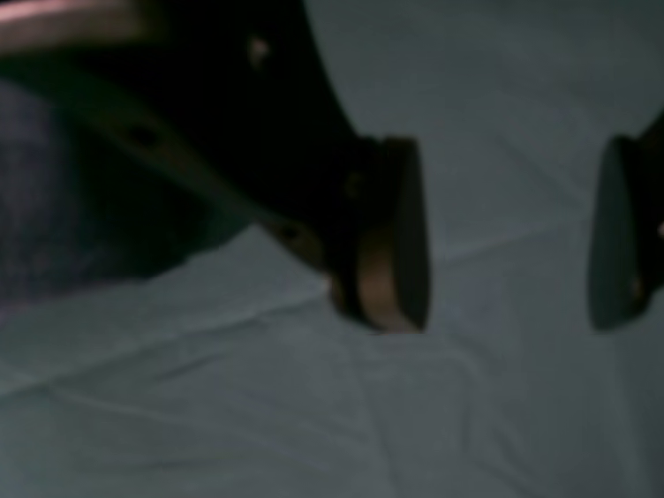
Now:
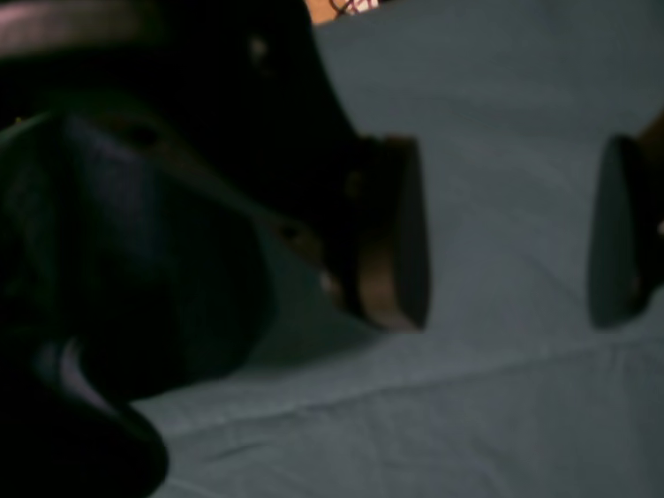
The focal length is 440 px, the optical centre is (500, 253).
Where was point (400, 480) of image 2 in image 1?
[376, 378]
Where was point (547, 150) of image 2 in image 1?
[510, 34]
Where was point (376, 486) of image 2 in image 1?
[352, 386]
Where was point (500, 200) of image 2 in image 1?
[464, 90]
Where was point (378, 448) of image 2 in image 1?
[351, 349]
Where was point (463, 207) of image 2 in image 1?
[425, 98]
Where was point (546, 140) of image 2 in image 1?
[508, 24]
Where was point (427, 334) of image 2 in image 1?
hidden
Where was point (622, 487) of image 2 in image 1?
[587, 360]
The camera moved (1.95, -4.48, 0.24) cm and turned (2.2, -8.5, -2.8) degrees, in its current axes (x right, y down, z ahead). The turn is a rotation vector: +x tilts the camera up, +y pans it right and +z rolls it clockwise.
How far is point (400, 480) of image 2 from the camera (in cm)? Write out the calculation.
In image 1: (376, 378)
Lens distortion: too large to triangulate
Depth by eye ≈ 24.0 cm
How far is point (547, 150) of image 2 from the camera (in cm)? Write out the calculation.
In image 1: (510, 34)
Lens distortion: too large to triangulate
Depth by eye ≈ 21.7 cm
